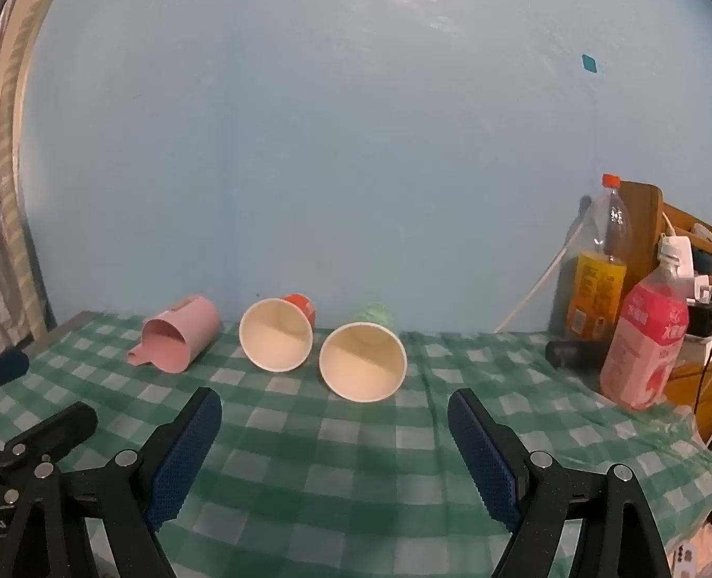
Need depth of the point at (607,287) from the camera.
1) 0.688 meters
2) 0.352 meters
2)

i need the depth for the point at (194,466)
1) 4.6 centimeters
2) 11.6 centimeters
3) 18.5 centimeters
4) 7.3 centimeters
4)

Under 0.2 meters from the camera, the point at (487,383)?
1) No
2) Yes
1)

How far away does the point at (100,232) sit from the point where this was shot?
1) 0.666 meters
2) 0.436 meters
2)

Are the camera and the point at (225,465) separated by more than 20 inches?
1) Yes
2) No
2)

